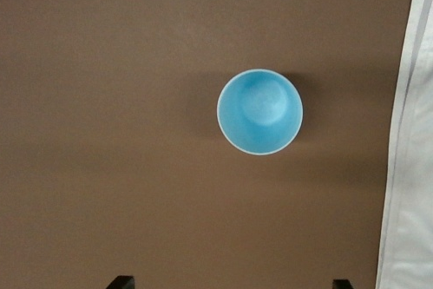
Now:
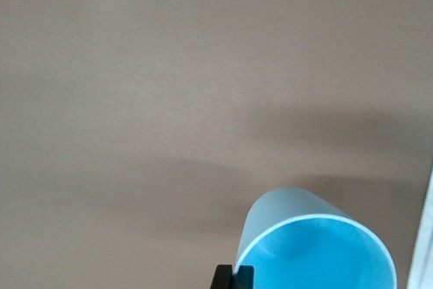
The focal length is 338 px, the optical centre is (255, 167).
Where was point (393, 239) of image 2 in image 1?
[376, 87]
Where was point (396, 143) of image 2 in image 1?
[374, 1]
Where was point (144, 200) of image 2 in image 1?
[169, 73]
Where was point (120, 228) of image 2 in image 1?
[151, 101]
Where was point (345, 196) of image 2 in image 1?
[334, 53]
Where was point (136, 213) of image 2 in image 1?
[163, 86]
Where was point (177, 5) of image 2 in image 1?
out of view
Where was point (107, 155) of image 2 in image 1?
[134, 38]
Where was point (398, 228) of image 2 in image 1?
[380, 77]
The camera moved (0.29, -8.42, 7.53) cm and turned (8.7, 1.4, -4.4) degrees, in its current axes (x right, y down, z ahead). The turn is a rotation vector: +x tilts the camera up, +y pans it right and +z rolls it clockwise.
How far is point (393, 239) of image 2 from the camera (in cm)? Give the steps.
Match in image 1: (376, 87)
Lens distortion: small
Without the rotation = (376, 87) rotated by (-8.7, -1.4, 4.4) degrees = (368, 149)
Shift in y = 149 - 239 = -90 px
Pixels from centre = 149 - 167 = -18 px
Depth = (focal length * move down - pixels from centre * move ahead) / shift = (338 * (-8.42) - (-18) * 7.53) / (-90) = (-2845.96 - (-135.54)) / (-90) = -2710.42 / (-90) = 30.1 cm
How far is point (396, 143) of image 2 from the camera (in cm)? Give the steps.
Match in image 1: (374, 1)
Lens distortion: small
Without the rotation = (374, 1) rotated by (-8.7, -1.4, 4.4) degrees = (368, 70)
Shift in y = 70 - 143 = -73 px
Pixels from centre = 70 - 167 = -97 px
Depth = (focal length * move down - pixels from centre * move ahead) / shift = (338 * (-8.42) - (-97) * 7.53) / (-73) = (-2845.96 - (-730.41)) / (-73) = -2115.55 / (-73) = 29.0 cm
